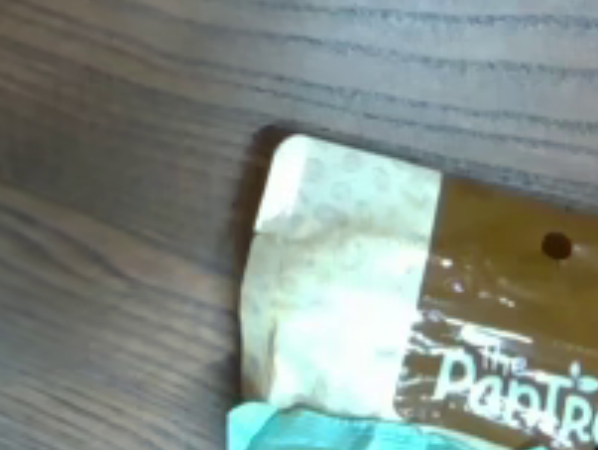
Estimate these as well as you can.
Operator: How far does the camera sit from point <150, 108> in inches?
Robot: Roughly 10.5 inches from the viewpoint.
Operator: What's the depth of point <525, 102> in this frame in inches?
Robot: Depth: 11.1 inches.
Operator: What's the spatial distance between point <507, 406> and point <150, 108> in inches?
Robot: roughly 4.7 inches
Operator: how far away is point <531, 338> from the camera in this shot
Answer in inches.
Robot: 10.3 inches or so.
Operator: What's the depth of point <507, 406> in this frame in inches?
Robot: 10.2 inches, roughly.
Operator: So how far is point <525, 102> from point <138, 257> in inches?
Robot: Close to 4.5 inches.
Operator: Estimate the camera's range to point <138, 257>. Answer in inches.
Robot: Approximately 10.9 inches.
